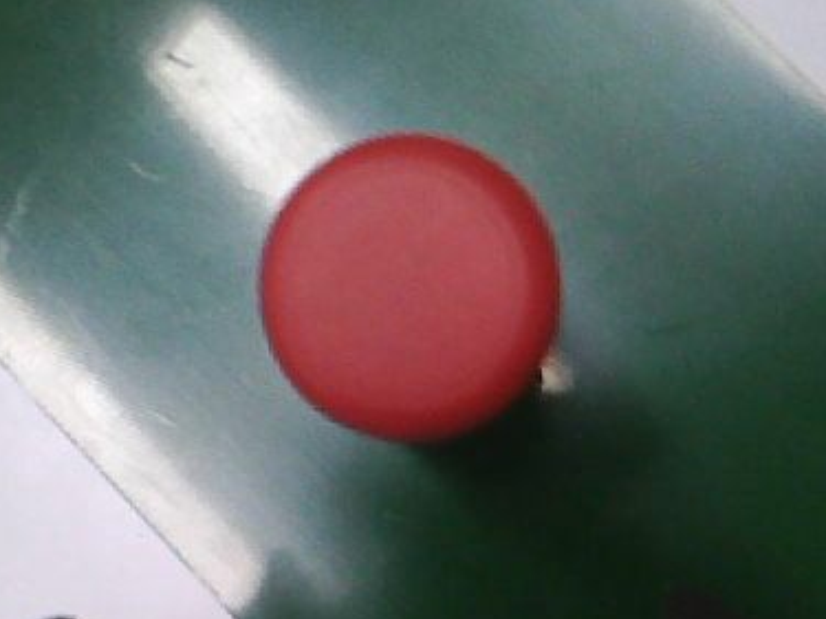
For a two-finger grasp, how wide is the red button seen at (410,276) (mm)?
33 mm
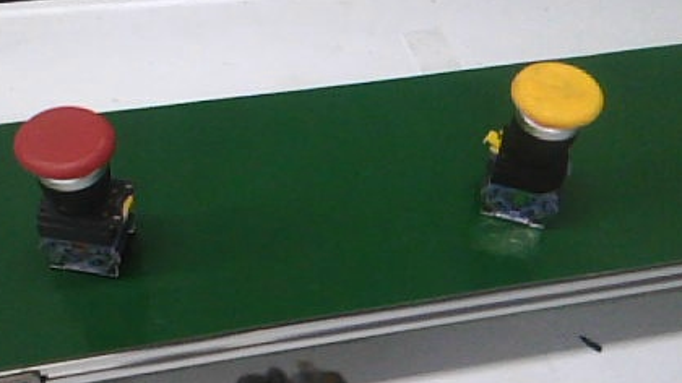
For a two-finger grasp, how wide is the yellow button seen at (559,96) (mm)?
37 mm
